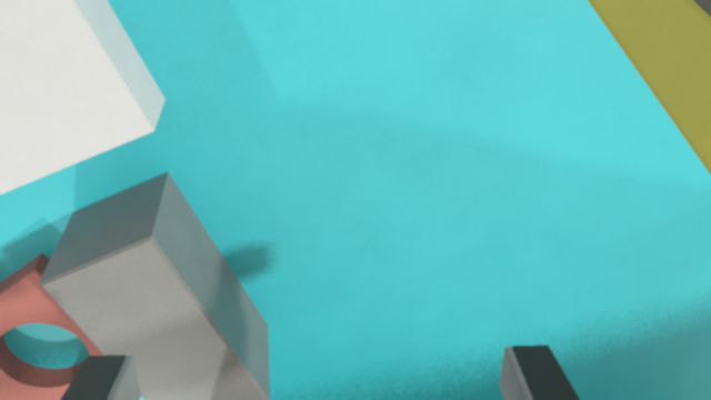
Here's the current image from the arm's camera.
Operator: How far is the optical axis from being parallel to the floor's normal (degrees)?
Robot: 32
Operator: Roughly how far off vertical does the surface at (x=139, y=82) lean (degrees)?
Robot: 0
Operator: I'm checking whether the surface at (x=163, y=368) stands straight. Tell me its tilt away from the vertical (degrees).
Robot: 90
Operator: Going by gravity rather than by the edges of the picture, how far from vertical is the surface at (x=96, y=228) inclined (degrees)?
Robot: 0
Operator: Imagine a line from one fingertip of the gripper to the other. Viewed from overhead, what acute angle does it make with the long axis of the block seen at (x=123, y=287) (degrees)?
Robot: 69
